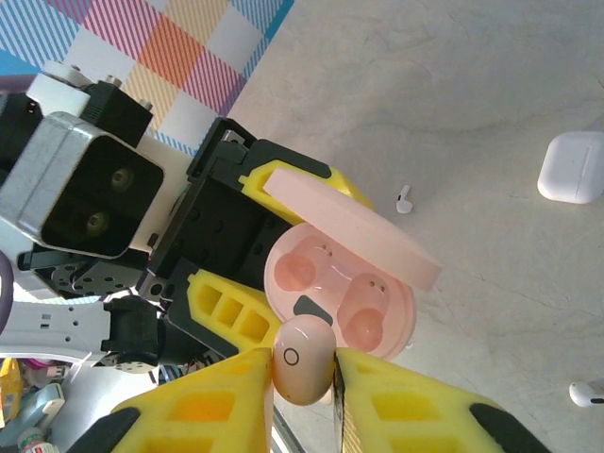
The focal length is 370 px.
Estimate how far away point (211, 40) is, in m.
0.665
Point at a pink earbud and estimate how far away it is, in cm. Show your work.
Position in the image: (302, 361)
Endpoints: (299, 405), (307, 314)
Span in the image = √((307 - 299)² + (405 - 314)²) = 91 px
True span ≈ 2.1 cm
Distance from the camera = focal length × true span / span in the image = 370 × 2.1 / 91 = 8.5 cm
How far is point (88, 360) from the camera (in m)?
0.419
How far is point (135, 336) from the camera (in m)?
0.451
